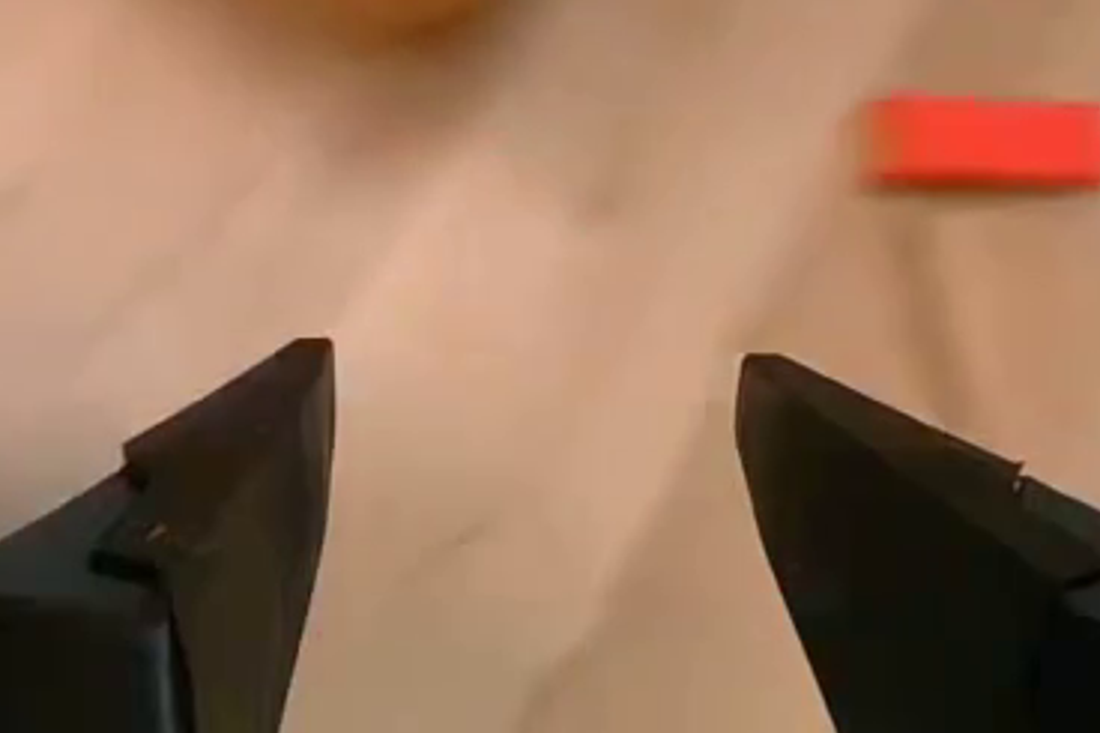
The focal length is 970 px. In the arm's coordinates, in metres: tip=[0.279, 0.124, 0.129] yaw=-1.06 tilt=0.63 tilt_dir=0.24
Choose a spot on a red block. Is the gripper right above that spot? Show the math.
Red block: pixel (949, 142)
Going straight down, the gripper lands at: (409, 447)
Gap right in the image ≈ 0.151 m
Gap up in the image ≈ 0.085 m
Image right, in the arm's axes = (cos(yaw), sin(yaw)) = (cos(-1.06), sin(-1.06)) = (0.489, -0.872)
Image up, in the arm's axes = (-sin(yaw), cos(yaw)) = (0.872, 0.489)
Move = gap right · image right + gap up · image up = 0.151 · (0.489, -0.872) + 0.085 · (0.872, 0.489) = (0.148, -0.090) m
Goal = tip + move = (0.279, 0.124) + (0.148, -0.090) = (0.427, 0.034) m
Distance to move = √(0.148² + (-0.090)²) = 0.173 m
Lined up (within 0.02 m)? 0.173 ≥ 0.02, so no
